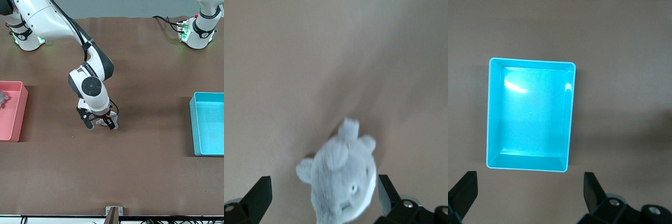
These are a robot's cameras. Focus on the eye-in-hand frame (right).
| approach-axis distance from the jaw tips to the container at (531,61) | 35.3 centimeters |
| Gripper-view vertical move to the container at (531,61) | up |
